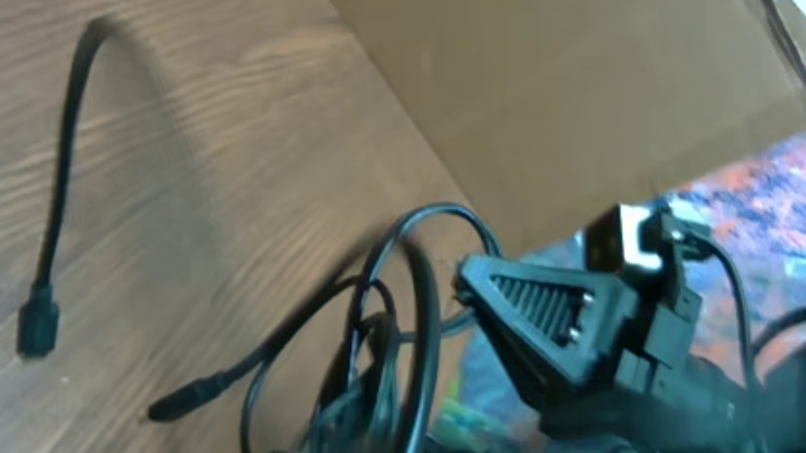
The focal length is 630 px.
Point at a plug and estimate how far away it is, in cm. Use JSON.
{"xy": [41, 312], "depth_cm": 41.3}
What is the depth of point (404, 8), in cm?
83.8
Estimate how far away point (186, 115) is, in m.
0.581
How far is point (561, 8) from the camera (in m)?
0.771
